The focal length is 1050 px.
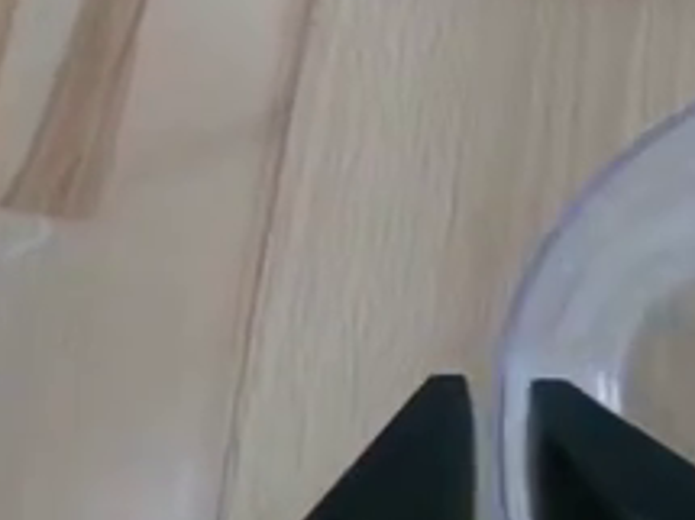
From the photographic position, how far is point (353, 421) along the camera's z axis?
0.594ft

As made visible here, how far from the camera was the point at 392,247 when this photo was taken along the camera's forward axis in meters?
0.19

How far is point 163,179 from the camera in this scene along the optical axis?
1.143 ft

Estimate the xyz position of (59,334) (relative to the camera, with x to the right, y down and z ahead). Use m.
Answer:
(-0.089, 0.023, 0.338)

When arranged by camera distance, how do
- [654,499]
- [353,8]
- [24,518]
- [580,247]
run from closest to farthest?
1. [654,499]
2. [580,247]
3. [353,8]
4. [24,518]

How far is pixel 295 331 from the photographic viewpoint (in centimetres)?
18.6

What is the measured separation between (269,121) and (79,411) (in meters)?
0.11

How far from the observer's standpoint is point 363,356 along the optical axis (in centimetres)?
18.4

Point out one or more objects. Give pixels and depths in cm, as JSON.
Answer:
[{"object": "shelf board", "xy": [460, 20], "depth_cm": 19.8}]

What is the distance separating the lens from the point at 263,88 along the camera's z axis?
13.92 inches

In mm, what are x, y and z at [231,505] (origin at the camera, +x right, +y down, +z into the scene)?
(-19, 41, 180)

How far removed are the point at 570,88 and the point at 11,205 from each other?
217mm

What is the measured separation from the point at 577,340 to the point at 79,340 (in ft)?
0.66

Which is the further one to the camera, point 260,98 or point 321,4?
point 260,98

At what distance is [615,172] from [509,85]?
2.7 centimetres

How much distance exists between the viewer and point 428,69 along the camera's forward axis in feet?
0.64

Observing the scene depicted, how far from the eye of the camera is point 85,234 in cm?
34.6

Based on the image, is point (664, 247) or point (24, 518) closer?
point (664, 247)
